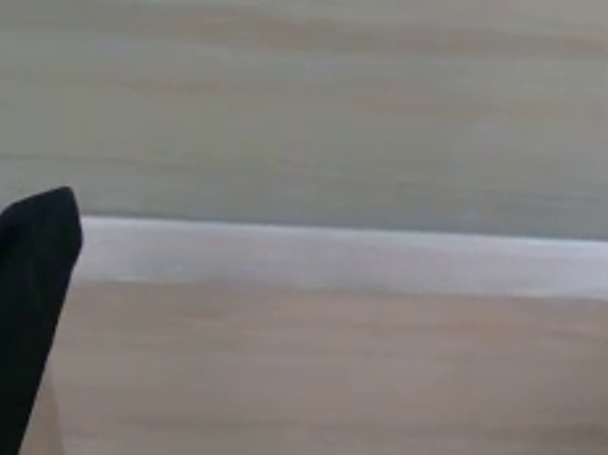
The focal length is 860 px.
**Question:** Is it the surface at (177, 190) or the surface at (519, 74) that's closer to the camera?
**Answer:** The surface at (177, 190)

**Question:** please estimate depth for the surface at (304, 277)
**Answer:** 0.199 m

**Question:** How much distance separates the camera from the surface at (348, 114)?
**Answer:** 0.235 m

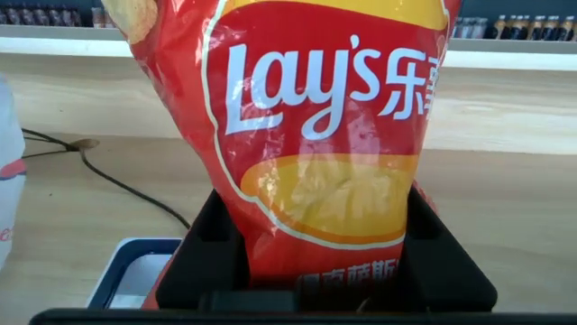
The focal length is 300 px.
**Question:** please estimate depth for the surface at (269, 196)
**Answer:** 0.068 m

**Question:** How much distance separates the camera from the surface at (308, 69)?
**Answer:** 0.061 m

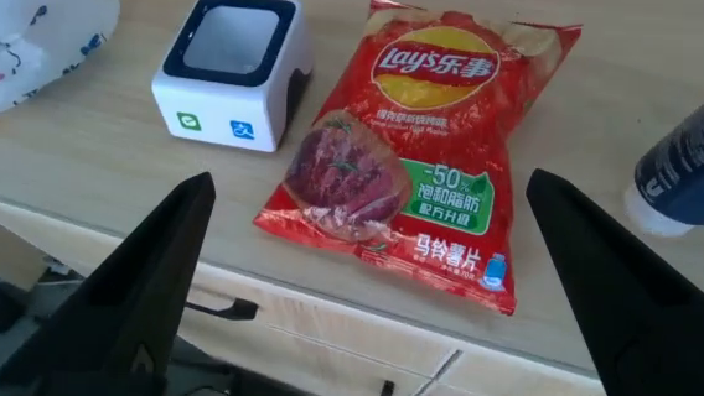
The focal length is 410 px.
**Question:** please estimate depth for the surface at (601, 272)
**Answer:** 0.089 m

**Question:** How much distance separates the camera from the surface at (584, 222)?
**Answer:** 0.097 m

